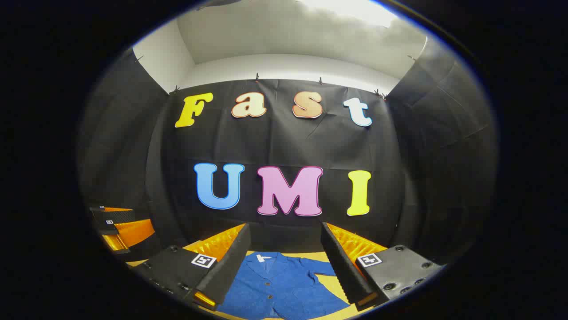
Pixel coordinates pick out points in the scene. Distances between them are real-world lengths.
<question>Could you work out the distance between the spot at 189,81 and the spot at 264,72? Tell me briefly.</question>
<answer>Estimated: 69.5 cm.</answer>
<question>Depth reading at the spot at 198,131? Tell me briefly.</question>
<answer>About 79.4 cm.</answer>
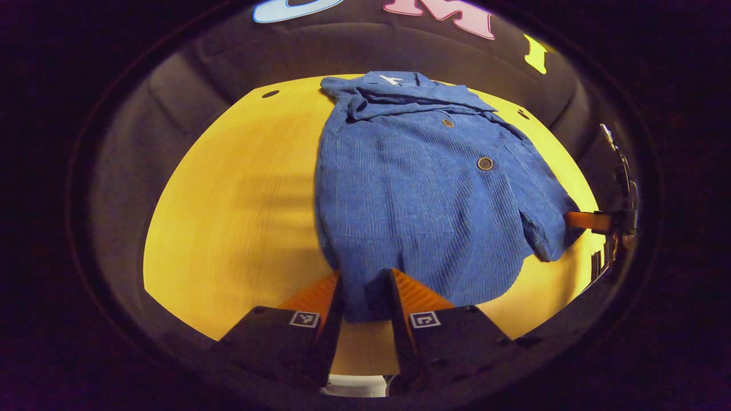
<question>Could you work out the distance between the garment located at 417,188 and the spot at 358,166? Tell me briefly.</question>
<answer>Estimated: 7.4 cm.</answer>
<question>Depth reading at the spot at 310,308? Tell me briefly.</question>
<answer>About 8.9 cm.</answer>
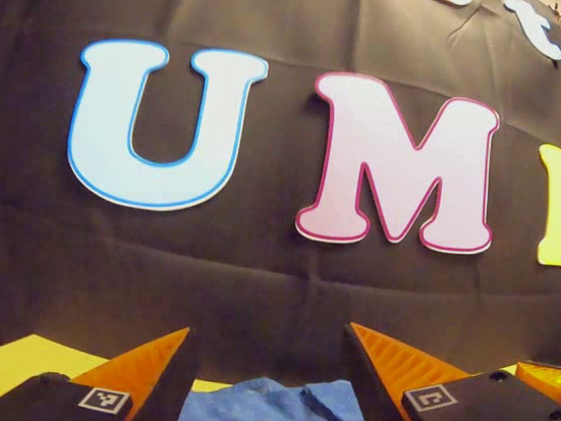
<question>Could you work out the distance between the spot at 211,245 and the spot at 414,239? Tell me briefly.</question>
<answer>Estimated: 33.0 cm.</answer>
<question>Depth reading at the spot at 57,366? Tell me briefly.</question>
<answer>About 40.3 cm.</answer>
